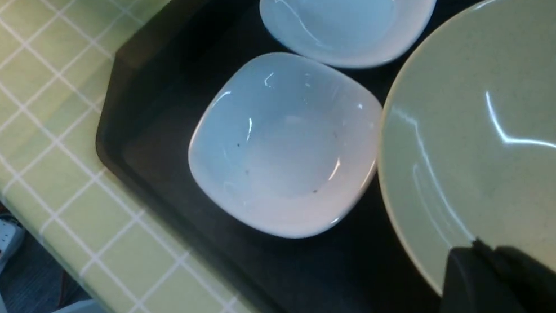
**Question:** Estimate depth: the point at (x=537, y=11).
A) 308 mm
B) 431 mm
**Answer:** A)

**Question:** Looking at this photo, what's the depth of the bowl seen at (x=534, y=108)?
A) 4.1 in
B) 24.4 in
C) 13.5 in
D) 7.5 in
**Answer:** C)

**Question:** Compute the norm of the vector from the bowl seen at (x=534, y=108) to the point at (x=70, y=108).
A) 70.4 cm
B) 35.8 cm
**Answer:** B)

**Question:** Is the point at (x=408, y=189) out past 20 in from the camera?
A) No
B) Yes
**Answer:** A)

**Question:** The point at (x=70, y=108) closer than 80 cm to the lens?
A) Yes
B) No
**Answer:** A)

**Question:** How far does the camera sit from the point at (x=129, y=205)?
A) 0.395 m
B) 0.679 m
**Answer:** A)

